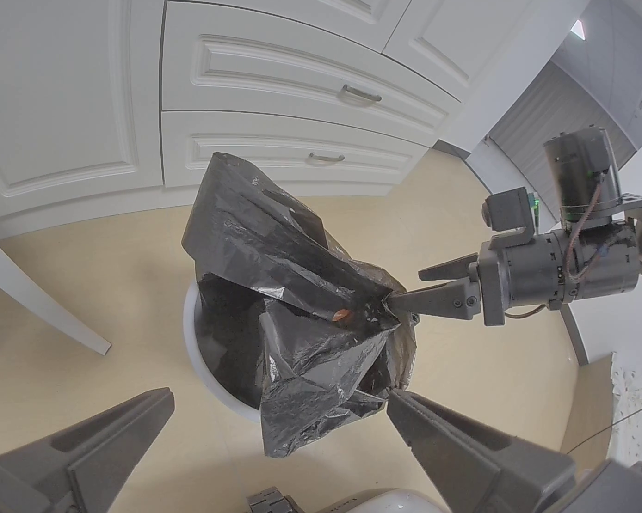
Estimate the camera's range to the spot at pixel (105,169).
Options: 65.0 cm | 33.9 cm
33.9 cm
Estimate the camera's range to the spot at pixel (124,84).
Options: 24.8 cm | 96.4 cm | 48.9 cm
24.8 cm
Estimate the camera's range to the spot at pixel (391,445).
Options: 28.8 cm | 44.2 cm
44.2 cm
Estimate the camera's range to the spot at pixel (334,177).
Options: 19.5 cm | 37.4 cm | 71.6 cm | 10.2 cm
71.6 cm
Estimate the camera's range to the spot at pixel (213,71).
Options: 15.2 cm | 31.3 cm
31.3 cm
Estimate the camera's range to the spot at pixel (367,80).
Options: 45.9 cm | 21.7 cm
45.9 cm
